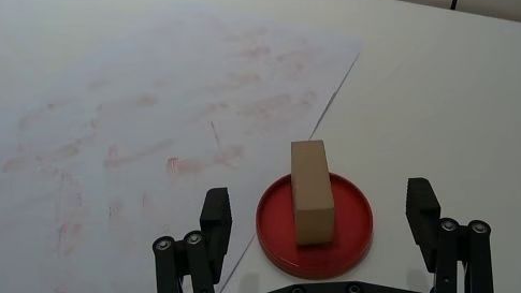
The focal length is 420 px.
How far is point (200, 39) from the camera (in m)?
0.379
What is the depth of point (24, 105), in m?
0.304
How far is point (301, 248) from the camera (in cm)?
22.1
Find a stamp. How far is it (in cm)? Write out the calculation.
Pixel: (312, 189)
Endpoints: (309, 141), (316, 244)
Size in pixels = sqrt((316 - 309)^2 + (244 - 141)^2) = 103 px
True size: about 5.3 cm
Distance from the camera = focal length * true size / size in pixels = 420 * 5.3 / 103 = 21.6 cm
